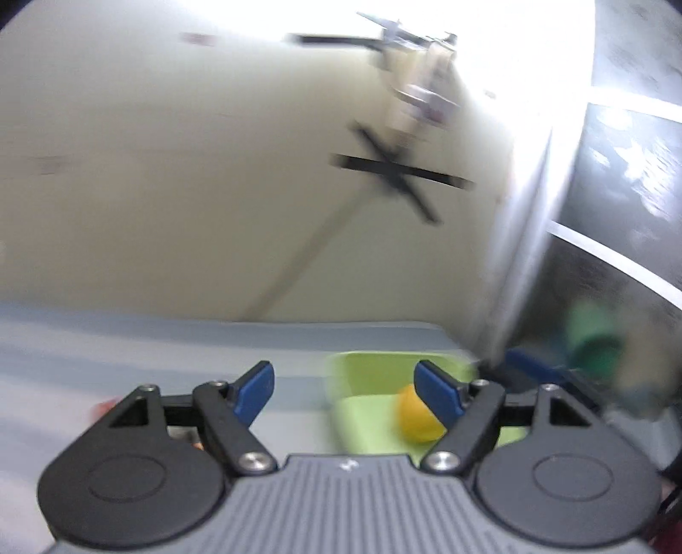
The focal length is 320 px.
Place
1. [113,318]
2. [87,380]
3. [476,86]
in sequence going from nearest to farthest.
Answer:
[87,380]
[113,318]
[476,86]

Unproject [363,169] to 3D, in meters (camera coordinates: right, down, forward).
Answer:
(0.025, -0.178, 0.435)

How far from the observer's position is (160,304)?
0.401m

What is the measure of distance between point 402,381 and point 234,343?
23.1 cm

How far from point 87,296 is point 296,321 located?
1.096ft

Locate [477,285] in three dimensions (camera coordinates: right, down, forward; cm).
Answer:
(27.3, -1.6, 62.2)

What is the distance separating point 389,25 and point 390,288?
433 mm

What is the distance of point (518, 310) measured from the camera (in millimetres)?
577

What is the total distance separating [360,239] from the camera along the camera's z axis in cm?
48.1

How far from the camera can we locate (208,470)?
0.053 meters

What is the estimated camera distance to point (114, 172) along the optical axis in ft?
1.006

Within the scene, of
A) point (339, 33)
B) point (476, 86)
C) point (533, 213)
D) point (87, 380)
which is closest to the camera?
point (87, 380)

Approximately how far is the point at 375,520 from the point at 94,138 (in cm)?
46.6

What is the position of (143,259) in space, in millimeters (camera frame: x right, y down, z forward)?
(-274, -45, 368)

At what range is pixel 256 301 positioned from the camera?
0.457 meters

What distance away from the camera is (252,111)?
1.141 ft

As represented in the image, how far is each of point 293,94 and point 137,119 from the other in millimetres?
208

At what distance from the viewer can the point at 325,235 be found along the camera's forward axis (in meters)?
0.456

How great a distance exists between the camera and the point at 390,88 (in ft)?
1.297

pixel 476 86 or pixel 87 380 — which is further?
pixel 476 86

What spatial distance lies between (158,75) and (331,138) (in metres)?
0.256

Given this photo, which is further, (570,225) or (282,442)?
(570,225)

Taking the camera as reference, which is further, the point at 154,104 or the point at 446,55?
the point at 446,55
